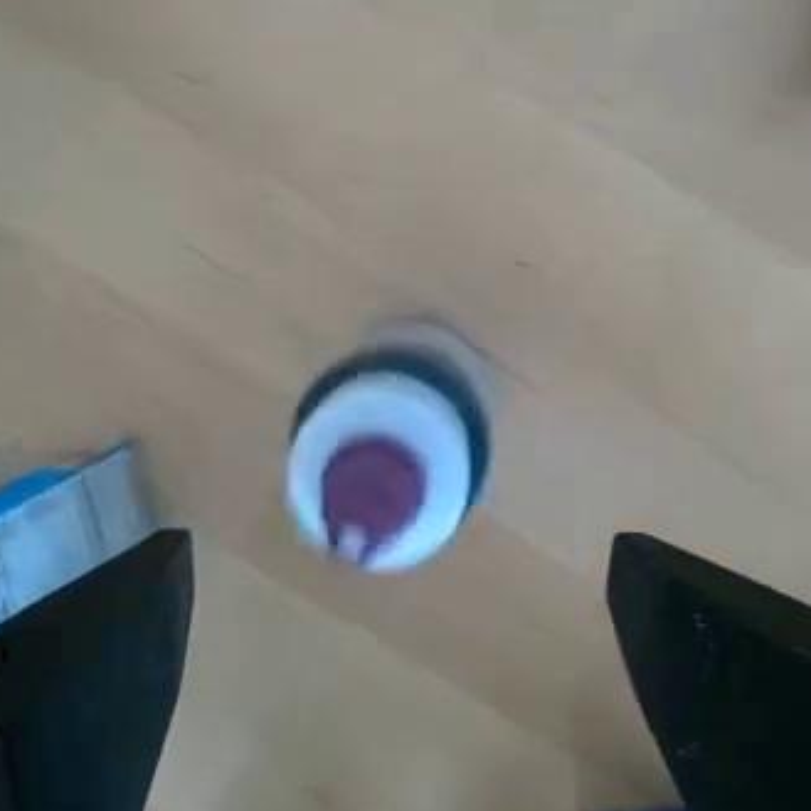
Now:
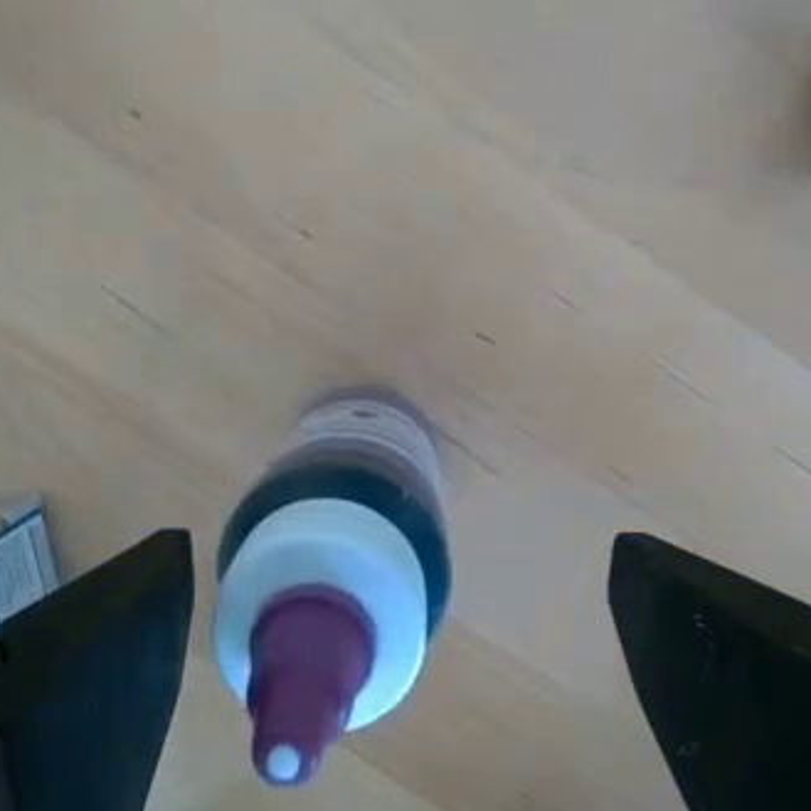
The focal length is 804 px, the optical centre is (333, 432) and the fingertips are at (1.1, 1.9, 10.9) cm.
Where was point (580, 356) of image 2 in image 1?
[609, 276]
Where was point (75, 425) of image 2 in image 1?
[157, 368]
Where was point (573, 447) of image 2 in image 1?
[604, 361]
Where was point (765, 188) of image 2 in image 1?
[774, 110]
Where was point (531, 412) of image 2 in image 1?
[565, 331]
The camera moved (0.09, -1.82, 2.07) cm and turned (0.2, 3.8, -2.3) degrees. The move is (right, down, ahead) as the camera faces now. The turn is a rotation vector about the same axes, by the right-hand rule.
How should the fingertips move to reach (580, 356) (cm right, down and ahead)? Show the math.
Same point in image 1: (609, 276)
Lens distortion: small
With the camera's turn undone = (609, 276) rotated by (-0.2, -3.8, 2.3) degrees = (556, 292)
Shift in y = 292 - 356 = -64 px
Pixels from centre = 292 - 432 = -140 px
Depth = (focal length * move down - pixels from centre * move ahead) / shift = (804 * (-1.82) - (-140) * 2.07) / (-64) = (-1463.28 - (-289.8)) / (-64) = -1173.48 / (-64) = 18.3 cm
Right of the camera = (x - centre x) * depth / focal length = (580 - 333) * 18.3 / 804 = 5.6 cm
Down from the camera = (y - centre y) * depth / focal length = (356 - 432) * 18.3 / 804 = -1.7 cm
From the fingertips = (right, down, depth) - fingertips = (5.6, -1.7, 18.3) - (1.1, 1.9, 10.9) = (4.5, -3.6, 7.4) cm
If I closed now, would that point be between the fingertips? no
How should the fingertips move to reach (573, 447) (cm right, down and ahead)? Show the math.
Same point in image 1: (604, 361)
Lens distortion: small
With the camera's turn undone = (604, 361) rotated by (-0.2, -3.8, 2.3) degrees = (548, 375)
Shift in y = 375 - 447 = -72 px
Pixels from centre = 375 - 432 = -57 px
Depth = (focal length * move down - pixels from centre * move ahead) / shift = (804 * (-1.82) - (-57) * 2.07) / (-72) = (-1463.28 - (-117.99)) / (-72) = -1345.29 / (-72) = 18.7 cm
Right of the camera = (x - centre x) * depth / focal length = (573 - 333) * 18.7 / 804 = 5.6 cm
Down from the camera = (y - centre y) * depth / focal length = (447 - 432) * 18.7 / 804 = 0.3 cm
From the fingertips = (right, down, depth) - fingertips = (5.6, 0.3, 18.7) - (1.1, 1.9, 10.9) = (4.5, -1.6, 7.8) cm
If I closed now, would that point be between the fingertips? no
